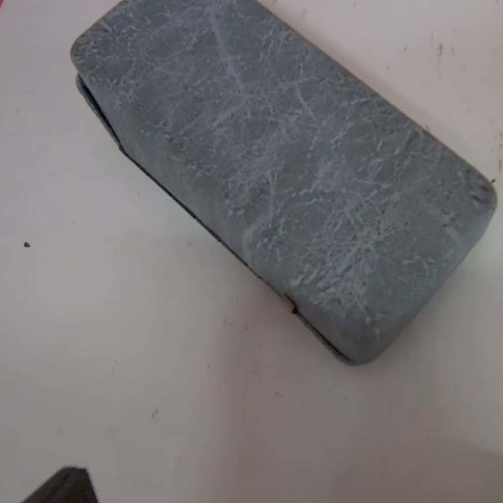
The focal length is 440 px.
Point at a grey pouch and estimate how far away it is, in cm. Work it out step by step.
Position in the image: (279, 158)
Opposite edges: (202, 224), (347, 70)
Span in pixels = sqrt((347 - 202)^2 + (224 - 70)^2) = 212 px
Real span: about 7.0 cm
Distance from the camera = focal length * real span / span in pixels = 440 * 7.0 / 212 = 14.5 cm
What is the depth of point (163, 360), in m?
0.163
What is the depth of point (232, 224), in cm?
13.6
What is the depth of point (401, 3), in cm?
18.9
